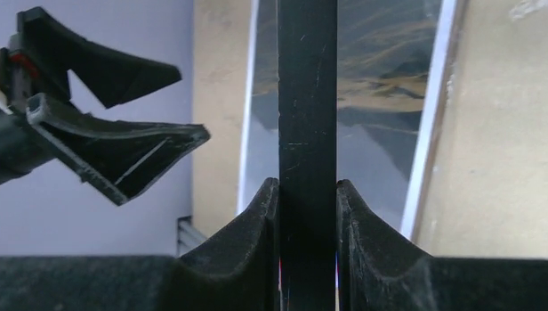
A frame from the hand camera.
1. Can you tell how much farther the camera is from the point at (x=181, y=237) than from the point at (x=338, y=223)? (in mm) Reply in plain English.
681 millimeters.
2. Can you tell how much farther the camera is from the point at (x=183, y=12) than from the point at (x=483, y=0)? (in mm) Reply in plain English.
413 millimeters.
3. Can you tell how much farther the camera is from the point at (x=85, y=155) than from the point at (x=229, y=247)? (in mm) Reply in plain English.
180 millimeters.
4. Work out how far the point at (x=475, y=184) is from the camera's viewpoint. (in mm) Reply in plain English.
Maybe 317 millimeters.
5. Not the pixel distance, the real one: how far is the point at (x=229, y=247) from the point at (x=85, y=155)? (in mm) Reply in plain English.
Just about 213 millimeters.
